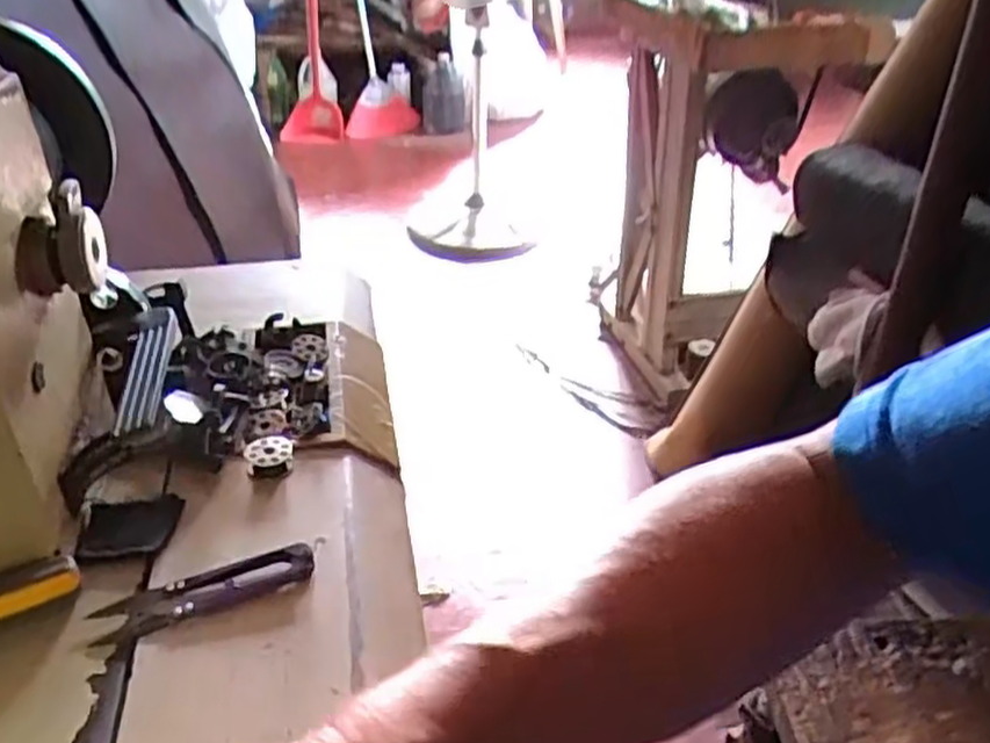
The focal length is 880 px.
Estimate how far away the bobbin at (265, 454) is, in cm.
47.5
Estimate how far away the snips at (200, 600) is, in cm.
39.9
